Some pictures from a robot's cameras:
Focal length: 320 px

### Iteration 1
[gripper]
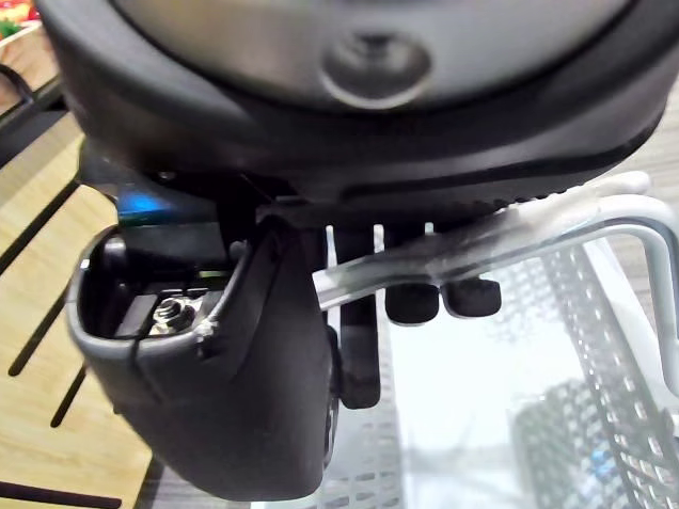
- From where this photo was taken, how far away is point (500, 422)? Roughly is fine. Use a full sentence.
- The camera is separated from point (500, 422) by 0.28 m.
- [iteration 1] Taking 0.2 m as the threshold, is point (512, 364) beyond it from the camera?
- yes

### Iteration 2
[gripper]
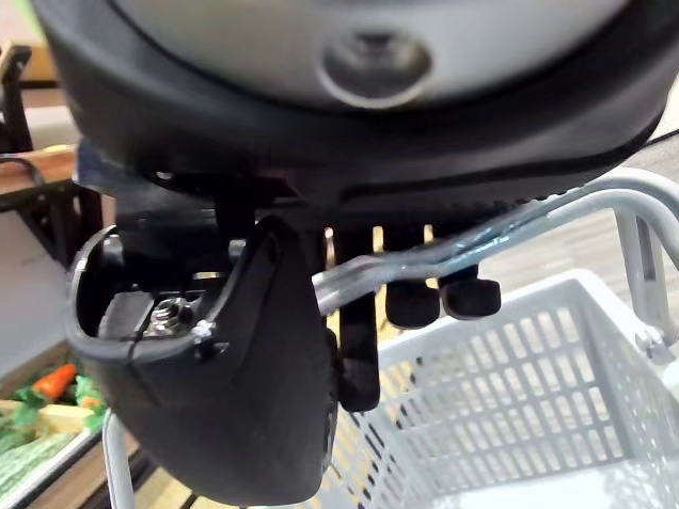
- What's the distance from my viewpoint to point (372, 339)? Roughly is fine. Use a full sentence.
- From the lens, point (372, 339) is about 0.11 m away.
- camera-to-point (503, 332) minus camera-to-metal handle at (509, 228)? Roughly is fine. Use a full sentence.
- Taking the metal handle at (509, 228) as the reference, point (503, 332) is farther away by 0.19 m.
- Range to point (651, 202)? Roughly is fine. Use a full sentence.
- In this image, the depth of point (651, 202) is roughly 0.10 m.
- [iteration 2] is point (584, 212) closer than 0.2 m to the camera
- yes
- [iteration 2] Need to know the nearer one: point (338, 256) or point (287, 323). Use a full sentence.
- Comparing point (338, 256) with point (287, 323), the nearer to the camera is point (287, 323).
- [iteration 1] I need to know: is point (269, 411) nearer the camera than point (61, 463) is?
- yes
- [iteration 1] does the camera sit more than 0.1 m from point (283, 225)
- no
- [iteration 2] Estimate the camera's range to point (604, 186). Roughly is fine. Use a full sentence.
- The distance between the camera and point (604, 186) comes out to 0.10 m.
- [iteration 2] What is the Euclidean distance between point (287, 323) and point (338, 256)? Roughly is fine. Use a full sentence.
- The direct distance between point (287, 323) and point (338, 256) works out to 0.06 m.
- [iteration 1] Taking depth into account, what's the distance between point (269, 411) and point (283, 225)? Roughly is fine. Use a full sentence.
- Point (283, 225) lies at a distance from point (269, 411) of about 0.04 m.
